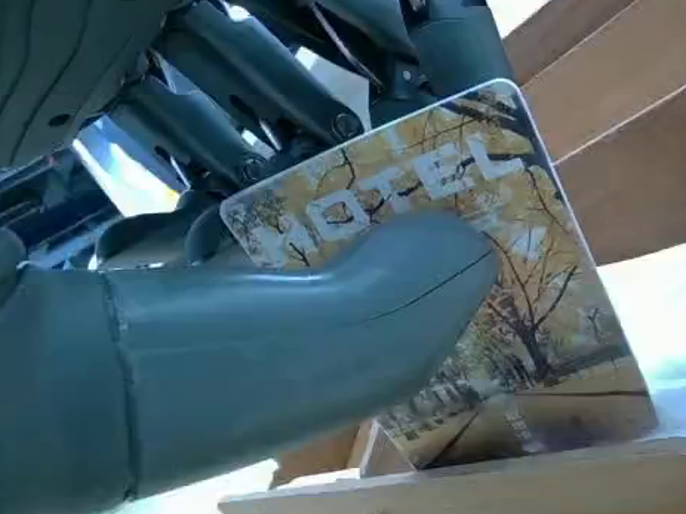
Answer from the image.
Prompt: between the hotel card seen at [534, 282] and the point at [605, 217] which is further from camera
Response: The point at [605, 217] is more distant.

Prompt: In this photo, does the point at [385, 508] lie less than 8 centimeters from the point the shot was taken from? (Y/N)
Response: N

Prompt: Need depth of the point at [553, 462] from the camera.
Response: It's 10.4 centimeters away.

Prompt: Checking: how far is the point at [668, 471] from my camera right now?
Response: Estimated at 8.6 centimeters.

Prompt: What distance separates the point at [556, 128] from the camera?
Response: Estimated at 19.9 centimeters.

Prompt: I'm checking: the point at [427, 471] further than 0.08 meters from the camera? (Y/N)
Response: Y

